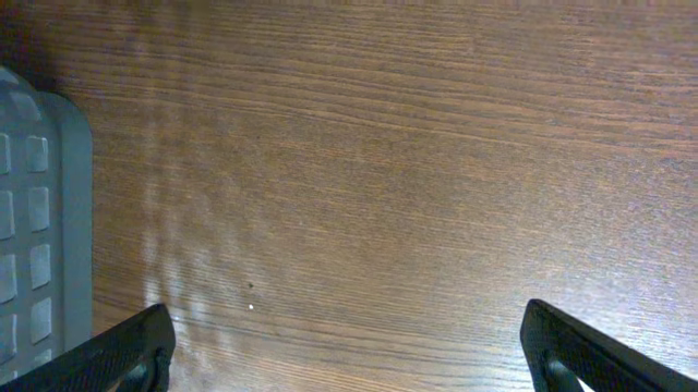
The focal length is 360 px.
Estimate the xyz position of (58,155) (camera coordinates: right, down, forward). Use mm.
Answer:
(-189, -27, 227)

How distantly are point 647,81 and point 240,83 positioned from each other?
25.0 centimetres

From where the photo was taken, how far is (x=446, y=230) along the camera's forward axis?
9.06 inches

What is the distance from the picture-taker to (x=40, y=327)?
0.733ft

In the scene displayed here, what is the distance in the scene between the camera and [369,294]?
0.243 metres

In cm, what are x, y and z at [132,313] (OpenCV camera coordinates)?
(-17.1, 9.1, 27.4)

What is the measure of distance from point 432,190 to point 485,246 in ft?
0.164

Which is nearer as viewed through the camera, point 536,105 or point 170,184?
point 536,105

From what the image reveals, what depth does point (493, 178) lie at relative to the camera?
0.728 feet

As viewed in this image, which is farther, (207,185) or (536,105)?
(207,185)

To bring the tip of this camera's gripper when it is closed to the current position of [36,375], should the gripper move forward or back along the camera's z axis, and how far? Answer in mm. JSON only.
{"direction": "back", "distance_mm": 35}

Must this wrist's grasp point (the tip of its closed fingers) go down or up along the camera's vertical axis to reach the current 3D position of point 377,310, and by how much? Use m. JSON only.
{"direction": "down", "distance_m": 0.045}

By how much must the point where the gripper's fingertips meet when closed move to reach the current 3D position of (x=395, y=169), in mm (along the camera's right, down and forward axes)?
(30, -51, 135)

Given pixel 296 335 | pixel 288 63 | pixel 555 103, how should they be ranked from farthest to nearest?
1. pixel 296 335
2. pixel 288 63
3. pixel 555 103

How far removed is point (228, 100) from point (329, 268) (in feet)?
0.443

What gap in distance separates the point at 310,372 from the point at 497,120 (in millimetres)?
217

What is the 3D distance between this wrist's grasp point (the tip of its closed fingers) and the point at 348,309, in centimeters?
15.8

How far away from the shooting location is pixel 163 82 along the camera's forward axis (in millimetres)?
249

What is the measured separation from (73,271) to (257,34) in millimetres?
213

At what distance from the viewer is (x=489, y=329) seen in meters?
0.233

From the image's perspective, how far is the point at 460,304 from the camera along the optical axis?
0.768 ft

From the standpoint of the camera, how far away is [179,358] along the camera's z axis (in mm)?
272

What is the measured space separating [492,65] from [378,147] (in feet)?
0.278

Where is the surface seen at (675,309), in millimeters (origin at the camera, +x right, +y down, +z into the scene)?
(198, 69, 214)

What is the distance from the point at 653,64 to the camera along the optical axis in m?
0.201

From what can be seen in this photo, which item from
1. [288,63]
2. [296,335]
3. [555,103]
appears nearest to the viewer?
[555,103]

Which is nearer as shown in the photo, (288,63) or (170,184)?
(288,63)
